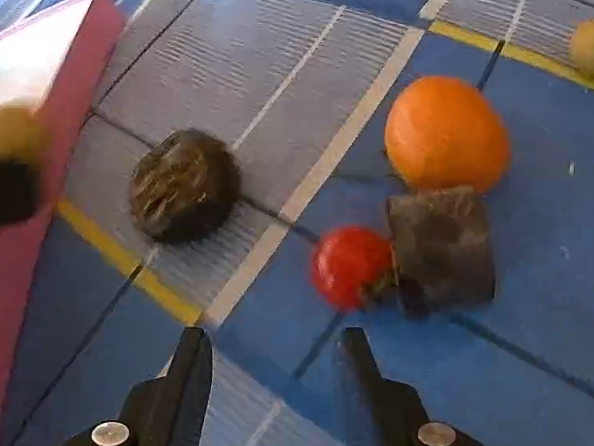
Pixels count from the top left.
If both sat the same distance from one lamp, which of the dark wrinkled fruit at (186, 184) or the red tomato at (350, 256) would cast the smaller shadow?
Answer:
the red tomato
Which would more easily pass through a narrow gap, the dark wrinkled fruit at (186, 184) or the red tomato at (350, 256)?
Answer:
the red tomato
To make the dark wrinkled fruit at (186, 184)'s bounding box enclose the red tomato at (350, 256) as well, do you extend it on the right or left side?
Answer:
right
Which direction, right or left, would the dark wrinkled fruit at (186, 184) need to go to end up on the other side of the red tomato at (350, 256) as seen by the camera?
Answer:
right
